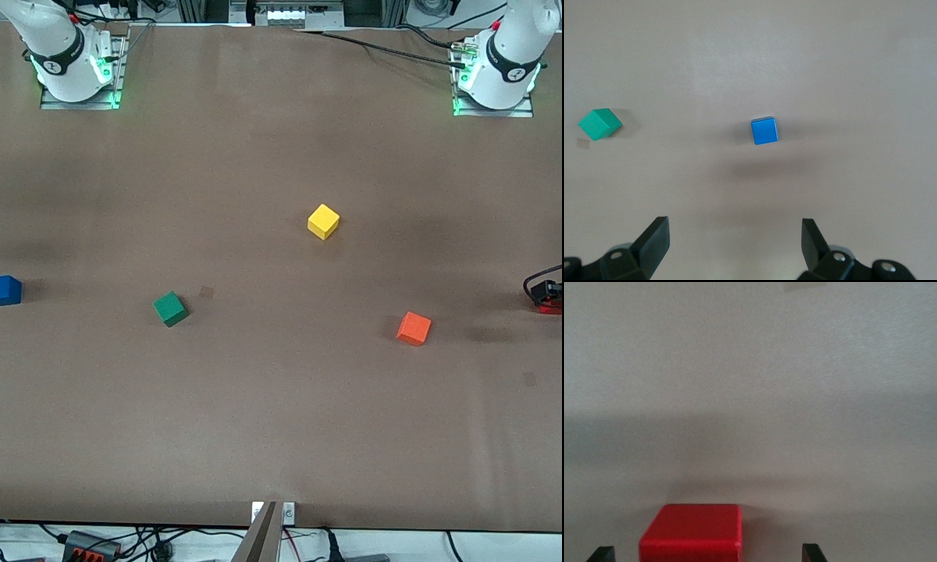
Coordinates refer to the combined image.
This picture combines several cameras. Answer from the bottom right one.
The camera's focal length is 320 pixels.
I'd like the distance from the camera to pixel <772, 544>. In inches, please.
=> 7.6 inches.
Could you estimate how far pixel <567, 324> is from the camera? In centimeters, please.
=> 17.5 centimeters.
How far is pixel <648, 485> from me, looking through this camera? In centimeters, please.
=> 18.6 centimeters.
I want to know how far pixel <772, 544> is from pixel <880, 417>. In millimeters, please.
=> 100 millimeters.
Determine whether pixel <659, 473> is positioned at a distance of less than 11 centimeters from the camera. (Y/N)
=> N.
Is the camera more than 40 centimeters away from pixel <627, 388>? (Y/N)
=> N.
